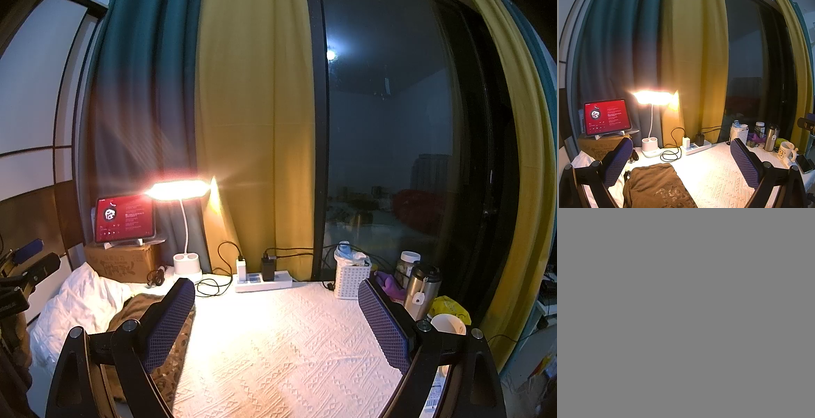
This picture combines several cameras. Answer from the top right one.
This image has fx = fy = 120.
nearer of the brown garment at (656, 195) and the spot at pixel (685, 117)	brown garment at (656, 195)
the spot at pixel (704, 192) depth (metres)	0.34
distant one of the spot at pixel (674, 55), the spot at pixel (686, 197)	spot at pixel (674, 55)
